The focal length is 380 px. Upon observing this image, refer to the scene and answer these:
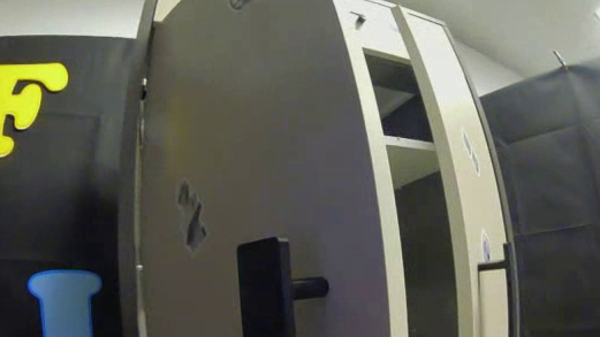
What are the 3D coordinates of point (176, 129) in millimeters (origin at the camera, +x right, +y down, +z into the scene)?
(-106, -42, 311)

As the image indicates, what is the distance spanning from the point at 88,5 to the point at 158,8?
73.7cm

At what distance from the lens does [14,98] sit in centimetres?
65.4

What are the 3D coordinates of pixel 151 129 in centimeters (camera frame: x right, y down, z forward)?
(-15.0, -5.0, 35.6)

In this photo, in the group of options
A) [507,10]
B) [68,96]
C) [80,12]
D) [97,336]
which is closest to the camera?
[97,336]

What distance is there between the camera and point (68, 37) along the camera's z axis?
30.98 inches

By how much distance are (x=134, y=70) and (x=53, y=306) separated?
1.803 feet

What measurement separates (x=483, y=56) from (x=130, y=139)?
8.583 feet

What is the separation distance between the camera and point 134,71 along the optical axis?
1.246 ft

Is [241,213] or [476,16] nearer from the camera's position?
[241,213]

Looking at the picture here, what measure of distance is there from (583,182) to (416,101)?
2.473 ft

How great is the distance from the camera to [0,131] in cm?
61.3

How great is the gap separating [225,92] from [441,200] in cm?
51.1

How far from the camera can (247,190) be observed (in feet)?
0.724

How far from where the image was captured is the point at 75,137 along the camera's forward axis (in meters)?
0.710

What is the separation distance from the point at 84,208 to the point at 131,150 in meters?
0.437

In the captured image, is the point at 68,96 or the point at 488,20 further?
the point at 488,20

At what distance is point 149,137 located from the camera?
359 mm

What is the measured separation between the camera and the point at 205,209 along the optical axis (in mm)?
253

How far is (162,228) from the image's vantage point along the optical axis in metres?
0.299

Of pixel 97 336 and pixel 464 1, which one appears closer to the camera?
pixel 97 336

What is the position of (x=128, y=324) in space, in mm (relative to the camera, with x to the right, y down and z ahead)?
(-160, 160, 285)

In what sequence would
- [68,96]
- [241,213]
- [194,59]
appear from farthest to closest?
[68,96] → [194,59] → [241,213]
